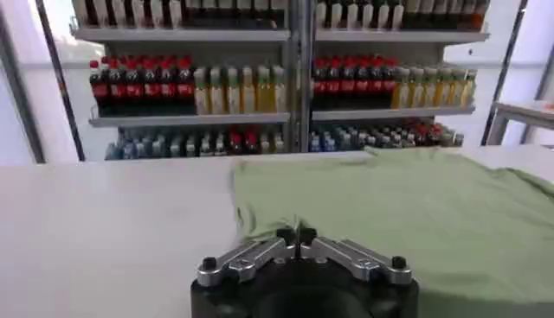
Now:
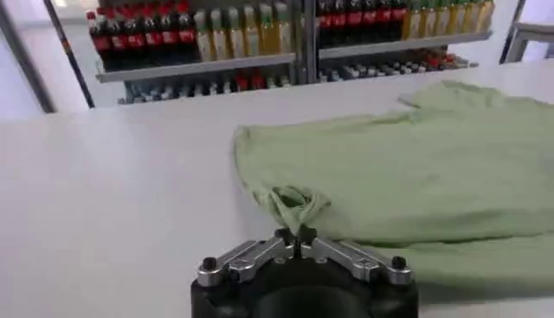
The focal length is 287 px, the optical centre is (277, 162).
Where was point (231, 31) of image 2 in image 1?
[229, 89]
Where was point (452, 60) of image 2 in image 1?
[439, 129]
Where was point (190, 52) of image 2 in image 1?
[186, 105]
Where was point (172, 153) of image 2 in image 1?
[148, 223]
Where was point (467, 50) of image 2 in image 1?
[453, 121]
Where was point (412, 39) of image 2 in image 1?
[401, 108]
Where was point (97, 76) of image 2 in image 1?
[90, 121]
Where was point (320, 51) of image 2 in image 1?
[314, 113]
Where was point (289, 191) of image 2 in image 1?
hidden
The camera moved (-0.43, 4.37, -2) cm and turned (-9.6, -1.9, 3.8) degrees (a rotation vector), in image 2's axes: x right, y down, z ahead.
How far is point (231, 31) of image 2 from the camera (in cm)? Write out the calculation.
Match in image 1: (229, 89)
Lens distortion: small
With the camera's turn undone = (229, 89) rotated by (9.6, 1.9, -3.8) degrees = (230, 39)
Shift in y = 39 - 31 = 8 px, too small to triangulate
Estimated depth ≈ 124.8 cm
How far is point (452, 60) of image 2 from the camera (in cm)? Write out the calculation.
Match in image 1: (439, 129)
Lens distortion: small
With the camera's turn undone = (439, 129) rotated by (9.6, 1.9, -3.8) degrees = (454, 66)
Shift in y = 66 - 60 = 6 px, too small to triangulate
Estimated depth ≈ 147.8 cm
